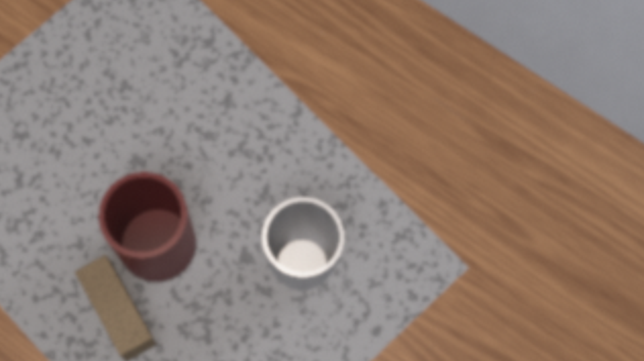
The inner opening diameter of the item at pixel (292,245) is 6.2cm.
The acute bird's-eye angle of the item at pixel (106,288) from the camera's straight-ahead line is 35°.
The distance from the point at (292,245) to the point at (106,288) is 17.5cm.
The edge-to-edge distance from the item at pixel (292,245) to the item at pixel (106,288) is 11.9cm.
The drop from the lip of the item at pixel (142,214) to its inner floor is 10.2cm.
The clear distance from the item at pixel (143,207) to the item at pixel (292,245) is 6.5cm.
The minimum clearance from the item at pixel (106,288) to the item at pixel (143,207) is 0.8cm.
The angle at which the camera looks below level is 73°.
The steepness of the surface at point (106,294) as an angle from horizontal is 0°.
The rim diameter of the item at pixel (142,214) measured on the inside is 6.5cm.
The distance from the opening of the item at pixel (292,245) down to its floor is 10.2cm.
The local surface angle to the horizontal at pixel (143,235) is 0°.
